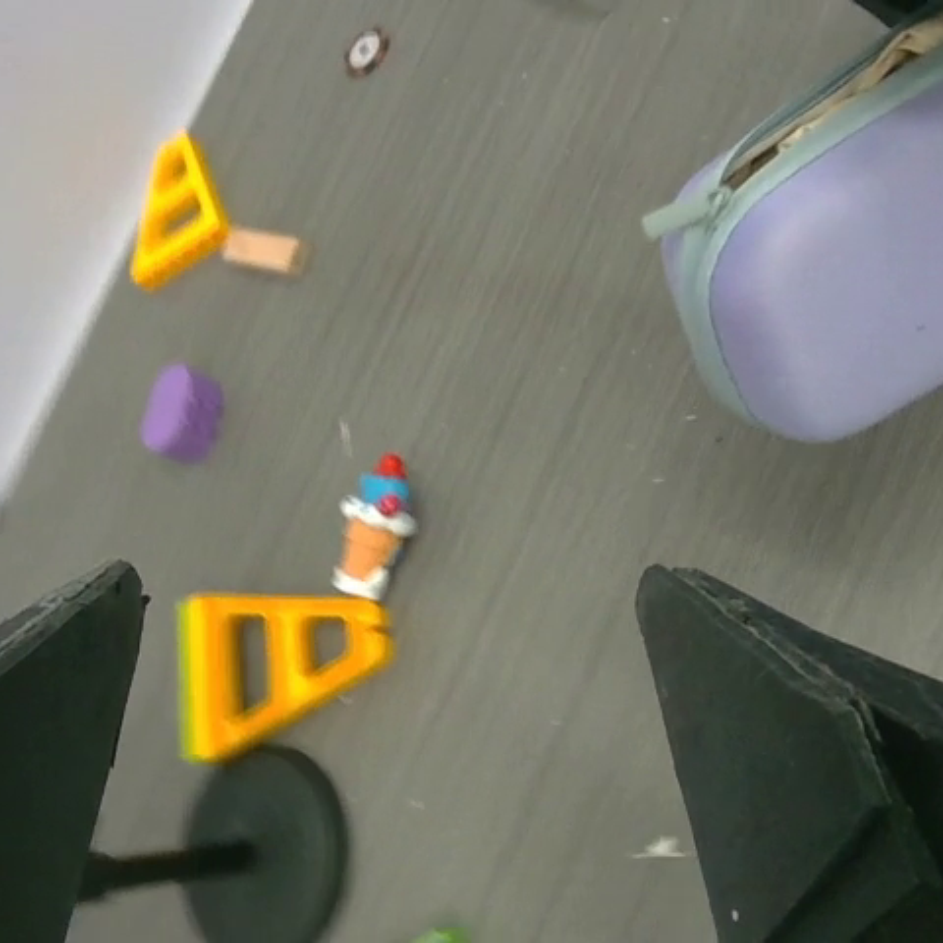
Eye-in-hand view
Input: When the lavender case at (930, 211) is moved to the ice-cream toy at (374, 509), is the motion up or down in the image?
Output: down
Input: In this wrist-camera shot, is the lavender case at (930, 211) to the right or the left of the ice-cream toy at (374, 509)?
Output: right
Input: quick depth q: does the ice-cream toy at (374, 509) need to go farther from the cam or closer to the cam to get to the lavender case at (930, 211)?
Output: closer
